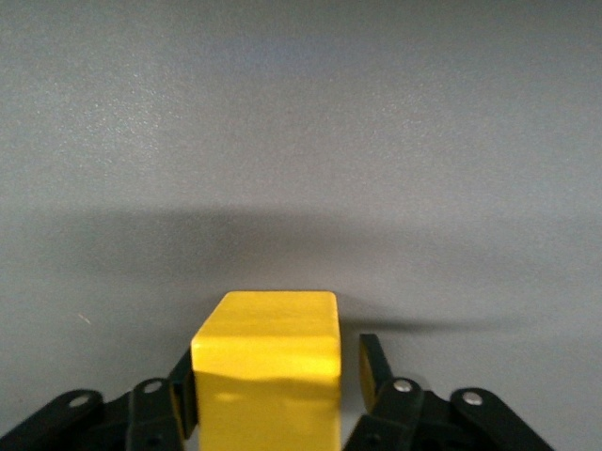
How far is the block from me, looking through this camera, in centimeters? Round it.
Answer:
Roughly 11 centimetres.
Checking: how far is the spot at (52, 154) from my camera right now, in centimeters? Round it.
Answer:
Roughly 16 centimetres.
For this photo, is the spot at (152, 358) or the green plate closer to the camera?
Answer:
Not found.
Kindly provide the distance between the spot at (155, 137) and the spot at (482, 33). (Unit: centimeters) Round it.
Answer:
Roughly 14 centimetres.
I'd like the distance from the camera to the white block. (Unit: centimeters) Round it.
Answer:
Not in view.
